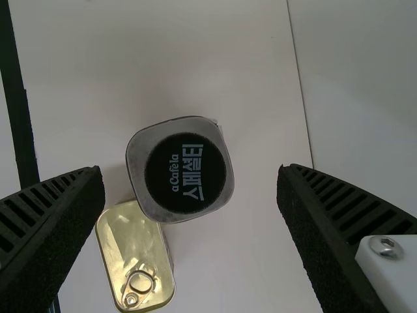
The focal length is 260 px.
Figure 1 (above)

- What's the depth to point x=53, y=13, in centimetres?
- approximately 26.4 centimeters
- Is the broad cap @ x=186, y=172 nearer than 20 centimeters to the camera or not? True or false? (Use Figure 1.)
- true
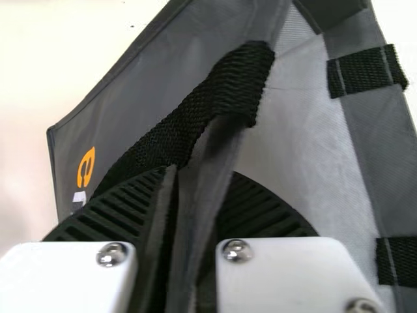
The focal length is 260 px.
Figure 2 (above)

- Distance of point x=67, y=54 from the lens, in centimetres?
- approximately 44.6 centimeters
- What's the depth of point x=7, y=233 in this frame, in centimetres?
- approximately 35.2 centimeters
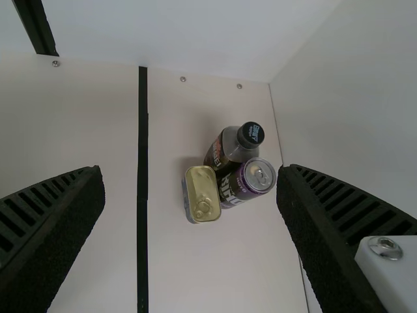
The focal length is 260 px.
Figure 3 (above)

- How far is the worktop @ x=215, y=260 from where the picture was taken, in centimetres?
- approximately 46.5 centimeters
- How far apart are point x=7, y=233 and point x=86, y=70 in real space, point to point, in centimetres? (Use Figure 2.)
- approximately 28.7 centimeters
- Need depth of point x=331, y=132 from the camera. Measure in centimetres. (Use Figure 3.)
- approximately 45.8 centimeters
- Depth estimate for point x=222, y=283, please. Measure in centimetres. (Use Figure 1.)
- approximately 28.5 centimeters
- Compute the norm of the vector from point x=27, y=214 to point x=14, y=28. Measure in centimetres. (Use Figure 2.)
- approximately 30.3 centimeters
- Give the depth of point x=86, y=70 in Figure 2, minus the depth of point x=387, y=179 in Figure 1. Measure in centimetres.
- 24.6 centimeters
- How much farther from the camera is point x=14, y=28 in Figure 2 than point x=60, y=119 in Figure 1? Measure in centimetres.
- 15.2 centimeters
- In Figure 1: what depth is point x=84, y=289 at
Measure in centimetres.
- approximately 26.4 centimeters
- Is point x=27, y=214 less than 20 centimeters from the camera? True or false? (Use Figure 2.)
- false
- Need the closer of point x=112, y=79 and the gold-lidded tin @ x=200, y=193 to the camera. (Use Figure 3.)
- the gold-lidded tin @ x=200, y=193
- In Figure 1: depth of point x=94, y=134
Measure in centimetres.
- approximately 26.9 centimeters
